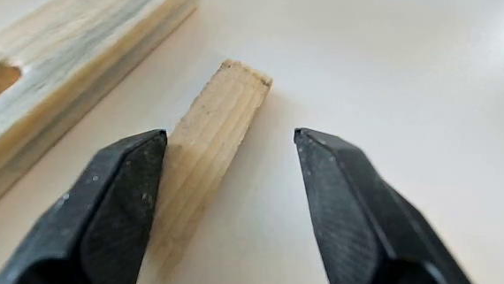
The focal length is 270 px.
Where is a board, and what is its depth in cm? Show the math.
Position in the image: (52, 64)
Endpoints: (8, 28), (87, 110)
Span in the image = √((87 - 8)² + (110 - 28)²) = 114 px
True span ≈ 4.3 cm
Distance from the camera = focal length · true span / span in the image = 270 · 4.3 / 114 = 10.2 cm
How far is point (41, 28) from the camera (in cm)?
10.6
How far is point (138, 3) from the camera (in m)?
0.12
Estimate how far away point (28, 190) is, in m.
0.09
